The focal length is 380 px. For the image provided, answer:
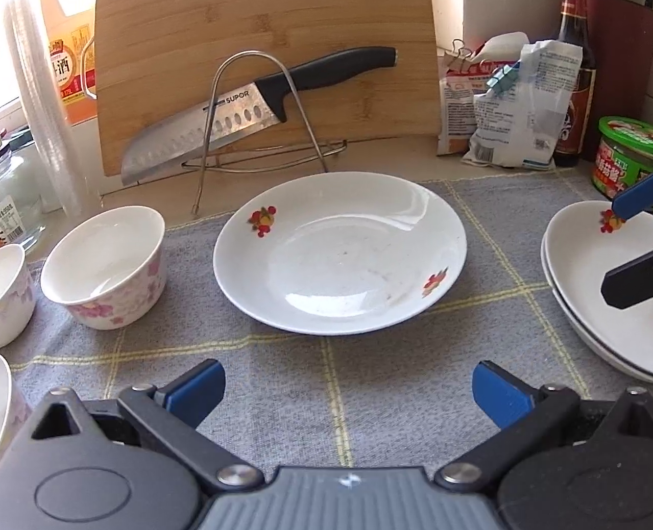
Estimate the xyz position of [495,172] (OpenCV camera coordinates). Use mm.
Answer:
(187, -105, 387)

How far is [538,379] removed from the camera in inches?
7.78

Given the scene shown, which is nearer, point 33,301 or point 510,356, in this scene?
point 510,356

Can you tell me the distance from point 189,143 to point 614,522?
1.280 feet

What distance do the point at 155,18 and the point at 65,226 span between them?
10.71 inches

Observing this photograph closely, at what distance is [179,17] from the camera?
30.3cm

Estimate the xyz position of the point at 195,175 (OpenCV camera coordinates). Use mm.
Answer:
(-163, -111, 443)

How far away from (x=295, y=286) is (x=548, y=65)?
0.34 meters

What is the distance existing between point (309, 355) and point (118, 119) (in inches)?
12.28

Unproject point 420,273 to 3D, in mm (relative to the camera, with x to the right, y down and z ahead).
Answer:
(67, 6, 267)

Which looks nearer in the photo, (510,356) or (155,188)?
(510,356)

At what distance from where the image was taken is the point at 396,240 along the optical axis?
0.30 meters

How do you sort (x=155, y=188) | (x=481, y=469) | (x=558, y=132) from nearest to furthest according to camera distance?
(x=481, y=469), (x=558, y=132), (x=155, y=188)

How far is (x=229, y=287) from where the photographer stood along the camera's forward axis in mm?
244

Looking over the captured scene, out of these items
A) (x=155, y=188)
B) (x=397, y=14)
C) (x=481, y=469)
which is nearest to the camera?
(x=481, y=469)

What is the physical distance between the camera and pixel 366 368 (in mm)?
223

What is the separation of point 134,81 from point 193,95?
72mm

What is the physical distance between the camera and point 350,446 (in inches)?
7.30

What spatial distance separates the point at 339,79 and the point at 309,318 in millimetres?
215

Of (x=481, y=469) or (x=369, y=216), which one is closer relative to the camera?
(x=481, y=469)

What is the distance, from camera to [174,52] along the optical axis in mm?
316

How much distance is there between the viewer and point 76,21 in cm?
31.0

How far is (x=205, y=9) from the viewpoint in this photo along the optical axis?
30.2cm
